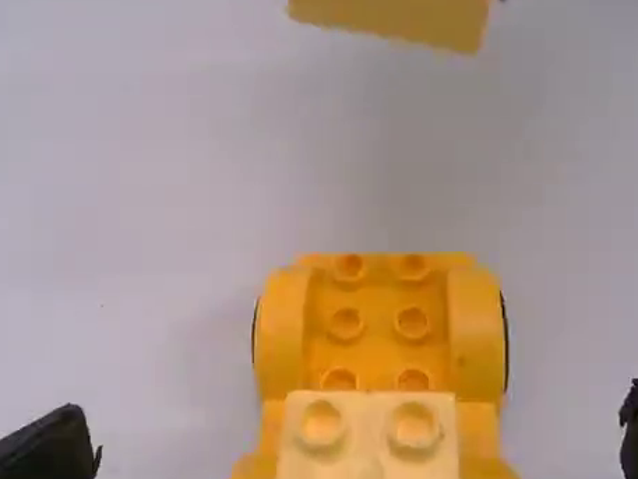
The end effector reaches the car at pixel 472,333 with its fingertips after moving 0.03 metres to the right, 0.00 metres up and 0.03 metres forward.
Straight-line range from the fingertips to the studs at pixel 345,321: 0.04 metres.
